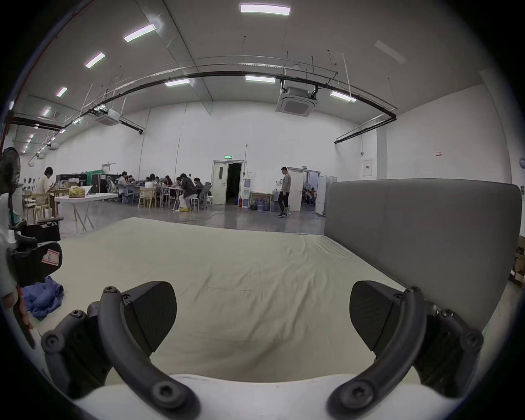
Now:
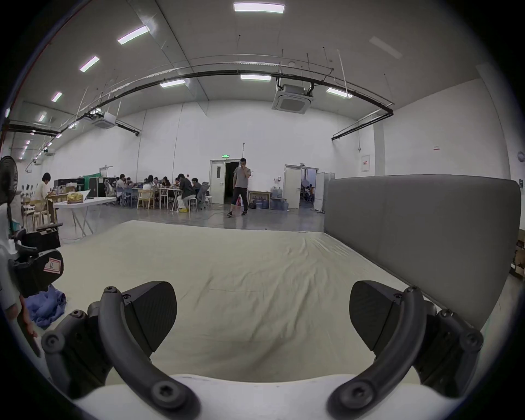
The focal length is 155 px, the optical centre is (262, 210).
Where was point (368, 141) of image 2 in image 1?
[370, 145]
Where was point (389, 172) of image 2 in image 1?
[391, 176]
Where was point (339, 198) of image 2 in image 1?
[340, 201]
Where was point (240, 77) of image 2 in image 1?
[245, 78]
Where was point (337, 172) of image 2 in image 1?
[339, 176]
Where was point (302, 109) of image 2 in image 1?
[306, 112]
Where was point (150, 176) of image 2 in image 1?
[152, 175]
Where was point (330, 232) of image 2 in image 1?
[331, 235]
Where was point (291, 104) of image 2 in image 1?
[295, 107]
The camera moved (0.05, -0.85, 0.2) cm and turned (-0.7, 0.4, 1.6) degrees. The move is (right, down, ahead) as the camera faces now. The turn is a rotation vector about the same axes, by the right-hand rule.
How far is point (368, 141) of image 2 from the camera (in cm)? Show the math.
Same point in image 1: (370, 145)
Lens distortion: too large to triangulate
Estimated depth ≈ 646.3 cm
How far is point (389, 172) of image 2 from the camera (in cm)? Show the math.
Same point in image 1: (391, 176)
Lens distortion: too large to triangulate
Estimated depth ≈ 591.8 cm
